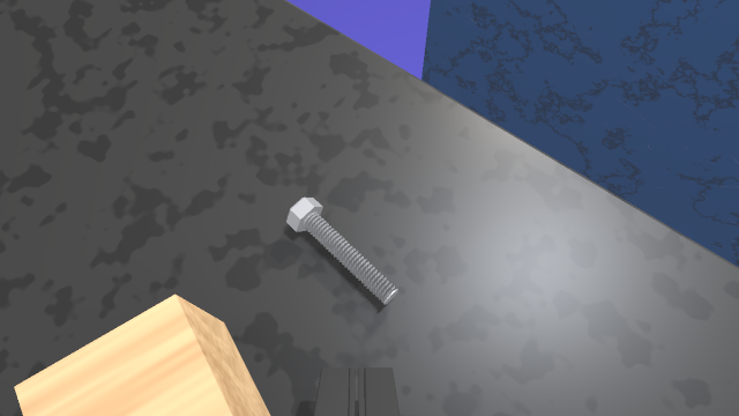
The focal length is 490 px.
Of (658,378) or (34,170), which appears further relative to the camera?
(34,170)

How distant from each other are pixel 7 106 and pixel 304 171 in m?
0.106

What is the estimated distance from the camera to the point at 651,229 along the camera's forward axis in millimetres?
143

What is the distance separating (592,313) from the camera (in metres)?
0.134

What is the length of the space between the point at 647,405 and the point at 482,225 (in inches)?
2.44

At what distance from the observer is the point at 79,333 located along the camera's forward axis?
0.443 ft

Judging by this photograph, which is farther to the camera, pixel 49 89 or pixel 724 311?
pixel 49 89

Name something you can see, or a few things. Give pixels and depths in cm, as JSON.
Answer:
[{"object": "bolt", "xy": [338, 247], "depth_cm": 13.6}]

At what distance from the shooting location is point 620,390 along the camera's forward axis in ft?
0.413

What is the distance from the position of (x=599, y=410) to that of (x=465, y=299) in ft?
0.141

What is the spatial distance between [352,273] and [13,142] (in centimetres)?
12.1

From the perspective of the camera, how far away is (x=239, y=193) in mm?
151

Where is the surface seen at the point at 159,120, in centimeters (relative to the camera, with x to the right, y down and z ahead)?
(-7.0, -2.9, 16.2)

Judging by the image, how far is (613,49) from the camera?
45.0 centimetres

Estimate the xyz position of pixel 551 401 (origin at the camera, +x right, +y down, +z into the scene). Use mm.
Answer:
(47, 50, 125)

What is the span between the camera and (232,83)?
167 millimetres

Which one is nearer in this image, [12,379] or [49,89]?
[12,379]

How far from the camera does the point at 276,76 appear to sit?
0.168m
